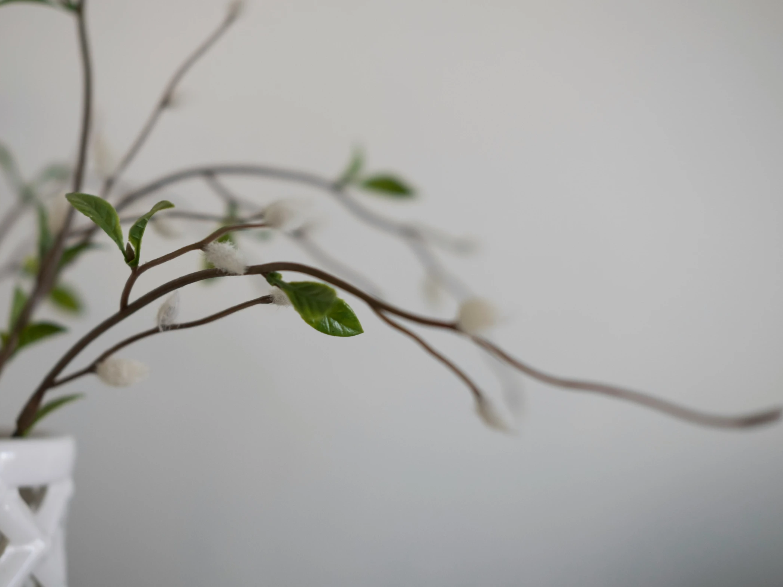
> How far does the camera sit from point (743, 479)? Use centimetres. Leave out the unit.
50.6
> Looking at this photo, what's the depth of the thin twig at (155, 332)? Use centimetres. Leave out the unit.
34.3
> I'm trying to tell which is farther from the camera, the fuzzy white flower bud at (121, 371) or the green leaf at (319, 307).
fuzzy white flower bud
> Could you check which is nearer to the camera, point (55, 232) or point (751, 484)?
point (55, 232)
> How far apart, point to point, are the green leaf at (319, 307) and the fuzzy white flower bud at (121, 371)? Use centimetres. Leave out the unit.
10.7
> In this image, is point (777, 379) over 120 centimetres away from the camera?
No
